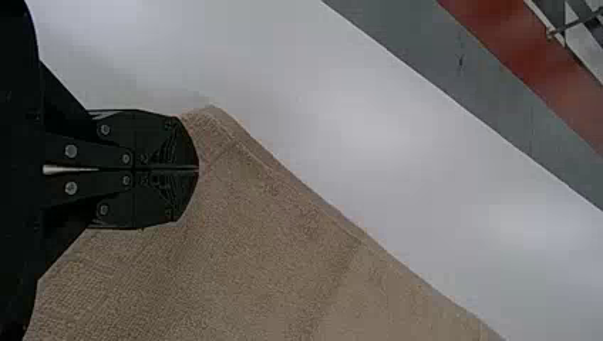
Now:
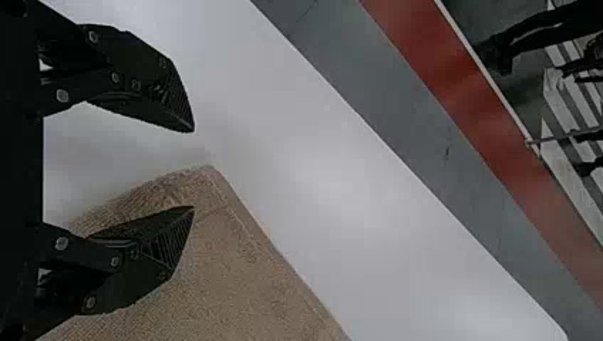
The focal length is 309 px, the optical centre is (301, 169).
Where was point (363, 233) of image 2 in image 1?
[384, 149]
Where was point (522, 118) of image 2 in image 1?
[539, 4]
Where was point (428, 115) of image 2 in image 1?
[436, 28]
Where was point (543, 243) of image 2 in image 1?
[576, 139]
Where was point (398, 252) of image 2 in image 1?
[424, 162]
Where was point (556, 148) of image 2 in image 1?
[584, 33]
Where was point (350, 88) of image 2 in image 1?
[347, 16]
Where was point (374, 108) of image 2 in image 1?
[376, 32]
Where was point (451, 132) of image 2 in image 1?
[463, 41]
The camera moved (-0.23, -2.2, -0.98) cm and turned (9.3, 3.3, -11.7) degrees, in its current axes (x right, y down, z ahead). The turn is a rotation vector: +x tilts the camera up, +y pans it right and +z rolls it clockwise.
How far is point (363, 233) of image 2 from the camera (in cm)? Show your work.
In image 1: (384, 149)
Lens distortion: small
Corrected for the turn = (384, 149) rotated by (-9.3, -3.3, 11.7) degrees = (363, 214)
Disparity in y = 214 - 233 = -19 px
Pixels from centre = 214 - 169 = 45 px
Depth = (focal length * move down - pixels from centre * move ahead) / disparity = (309 * (-2.2) - 45 * (-0.98)) / (-19) = (-679.8 - (-44.1)) / (-19) = -635.7 / (-19) = 33.5 cm
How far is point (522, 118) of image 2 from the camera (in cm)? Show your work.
In image 1: (539, 4)
Lens distortion: small
Corrected for the turn = (539, 4) rotated by (-9.3, -3.3, 11.7) degrees = (520, 112)
Disparity in y = 112 - 118 = -6 px, too small to triangulate
Estimated depth: about 297.9 cm
